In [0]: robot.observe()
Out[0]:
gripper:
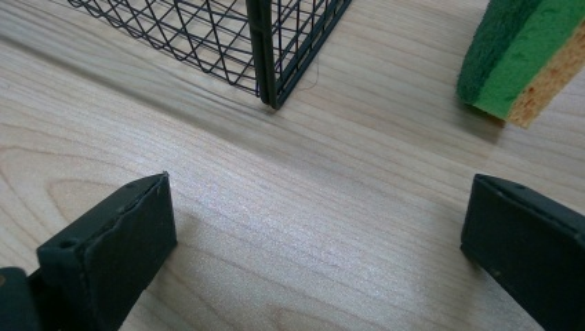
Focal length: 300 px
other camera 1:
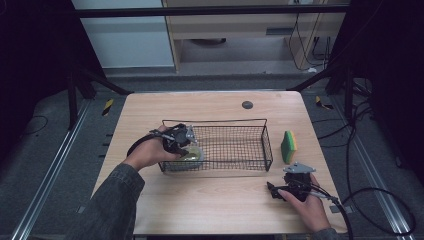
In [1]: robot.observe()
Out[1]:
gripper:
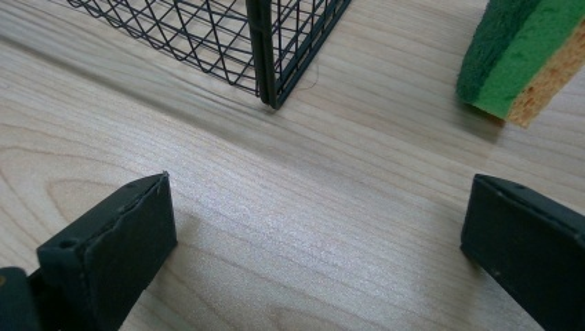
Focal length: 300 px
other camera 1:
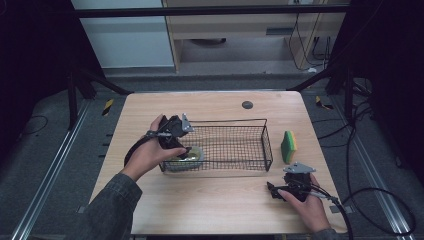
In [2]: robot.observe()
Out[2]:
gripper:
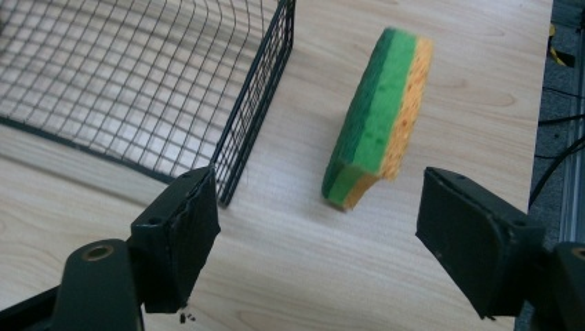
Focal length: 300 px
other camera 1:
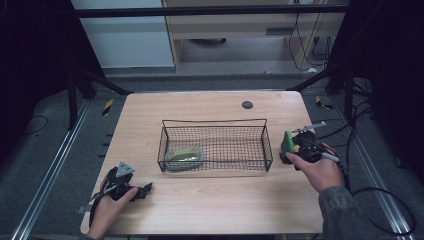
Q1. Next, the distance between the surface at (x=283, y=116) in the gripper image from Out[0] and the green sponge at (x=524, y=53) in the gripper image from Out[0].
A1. 0.078 m

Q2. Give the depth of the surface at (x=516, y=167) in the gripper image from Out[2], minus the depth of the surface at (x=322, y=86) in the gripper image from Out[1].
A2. 0.104 m

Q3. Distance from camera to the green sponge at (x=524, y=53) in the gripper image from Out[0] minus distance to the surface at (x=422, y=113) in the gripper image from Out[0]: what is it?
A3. -0.032 m

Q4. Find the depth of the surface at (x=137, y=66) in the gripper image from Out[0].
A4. 0.129 m

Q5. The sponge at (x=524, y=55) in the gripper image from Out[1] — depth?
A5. 0.086 m

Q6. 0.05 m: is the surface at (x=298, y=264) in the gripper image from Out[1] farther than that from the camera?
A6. yes

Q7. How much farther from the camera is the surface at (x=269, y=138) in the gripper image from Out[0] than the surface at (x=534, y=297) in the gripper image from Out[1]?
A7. 0.049 m

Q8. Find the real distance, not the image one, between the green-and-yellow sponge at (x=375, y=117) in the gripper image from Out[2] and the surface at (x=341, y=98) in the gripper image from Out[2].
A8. 0.117 m

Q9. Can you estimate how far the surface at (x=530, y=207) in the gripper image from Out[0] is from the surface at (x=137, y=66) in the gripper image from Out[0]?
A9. 0.145 m

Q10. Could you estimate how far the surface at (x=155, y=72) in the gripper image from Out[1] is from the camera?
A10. 0.128 m

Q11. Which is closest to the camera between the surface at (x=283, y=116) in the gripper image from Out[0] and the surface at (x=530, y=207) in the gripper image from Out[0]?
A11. the surface at (x=530, y=207) in the gripper image from Out[0]

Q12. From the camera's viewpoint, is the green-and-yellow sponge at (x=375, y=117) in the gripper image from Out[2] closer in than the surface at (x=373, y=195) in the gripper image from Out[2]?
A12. yes

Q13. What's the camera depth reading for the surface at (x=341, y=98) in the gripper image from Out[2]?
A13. 0.239 m

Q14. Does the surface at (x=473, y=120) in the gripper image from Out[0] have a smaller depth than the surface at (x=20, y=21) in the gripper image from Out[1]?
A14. yes

